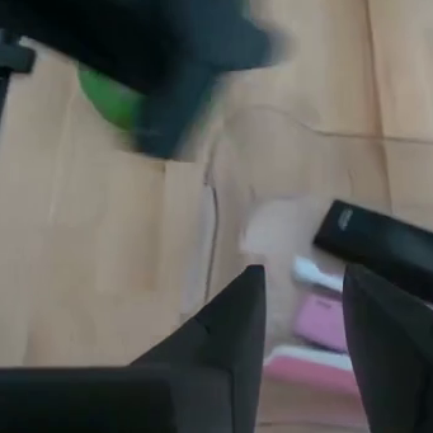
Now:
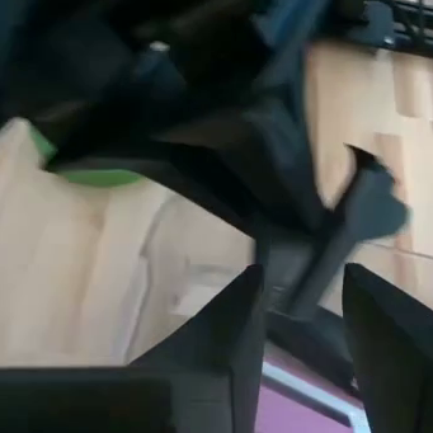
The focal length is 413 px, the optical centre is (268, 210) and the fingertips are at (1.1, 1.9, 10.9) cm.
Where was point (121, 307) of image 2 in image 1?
[193, 242]
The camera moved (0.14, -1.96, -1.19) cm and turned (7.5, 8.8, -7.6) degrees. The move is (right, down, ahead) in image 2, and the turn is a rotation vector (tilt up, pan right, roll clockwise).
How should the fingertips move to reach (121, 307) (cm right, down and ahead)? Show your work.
In image 1: (193, 242)
Lens distortion: small, but there's too little parallax to triangulate reliably
Depth by eye ≈ 31.6 cm
Right of the camera ≈ -11.4 cm
Down from the camera ≈ 7.5 cm
From the fingertips = (right, down, depth) - fingertips = (-11.4, 7.5, 31.6) - (1.1, 1.9, 10.9) = (-12.5, 5.6, 20.7) cm
Between the fingers? no
